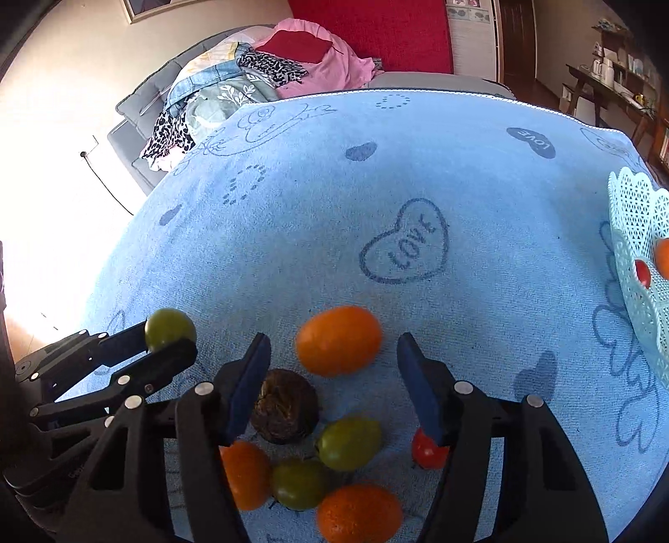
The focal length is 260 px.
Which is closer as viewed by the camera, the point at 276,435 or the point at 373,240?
the point at 276,435

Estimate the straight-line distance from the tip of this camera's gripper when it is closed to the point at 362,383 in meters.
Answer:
0.028

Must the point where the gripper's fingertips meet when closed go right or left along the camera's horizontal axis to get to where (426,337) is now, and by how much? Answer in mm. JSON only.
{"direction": "right", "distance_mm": 53}

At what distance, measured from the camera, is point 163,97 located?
1065mm

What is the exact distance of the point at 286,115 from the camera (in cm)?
34.4

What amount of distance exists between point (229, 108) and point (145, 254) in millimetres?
807

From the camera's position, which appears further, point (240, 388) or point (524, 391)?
point (524, 391)

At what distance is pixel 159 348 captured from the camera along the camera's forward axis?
0.359 ft

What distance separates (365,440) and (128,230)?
0.385 m

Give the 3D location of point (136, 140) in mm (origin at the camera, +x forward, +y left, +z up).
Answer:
(1091, 1211, 829)

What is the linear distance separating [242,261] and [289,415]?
4.98 inches

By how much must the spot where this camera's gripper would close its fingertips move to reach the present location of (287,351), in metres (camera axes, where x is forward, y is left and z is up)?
(0.020, 0.028, -0.011)

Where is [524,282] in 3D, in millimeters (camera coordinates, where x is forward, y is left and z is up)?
(133, -126, -6)

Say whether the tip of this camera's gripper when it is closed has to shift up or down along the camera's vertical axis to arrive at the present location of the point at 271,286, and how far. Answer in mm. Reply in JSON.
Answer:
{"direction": "up", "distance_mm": 28}

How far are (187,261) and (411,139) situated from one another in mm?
259

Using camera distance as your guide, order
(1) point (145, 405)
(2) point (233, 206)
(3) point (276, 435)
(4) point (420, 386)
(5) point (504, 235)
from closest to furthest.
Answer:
(1) point (145, 405), (4) point (420, 386), (3) point (276, 435), (5) point (504, 235), (2) point (233, 206)

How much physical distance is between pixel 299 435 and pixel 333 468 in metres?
0.025

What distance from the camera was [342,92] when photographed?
383 millimetres

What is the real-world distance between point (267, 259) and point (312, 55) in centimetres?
167.2

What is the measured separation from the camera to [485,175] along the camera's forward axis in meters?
0.190

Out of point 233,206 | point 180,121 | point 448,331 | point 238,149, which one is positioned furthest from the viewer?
point 180,121

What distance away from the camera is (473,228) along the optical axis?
0.542 feet

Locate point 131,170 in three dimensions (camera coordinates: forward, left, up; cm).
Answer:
(114.6, 124.4, 64.9)

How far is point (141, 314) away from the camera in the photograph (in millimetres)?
192

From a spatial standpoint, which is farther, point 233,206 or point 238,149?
point 238,149

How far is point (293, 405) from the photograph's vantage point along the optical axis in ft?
0.369

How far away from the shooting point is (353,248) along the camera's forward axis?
18.0 centimetres
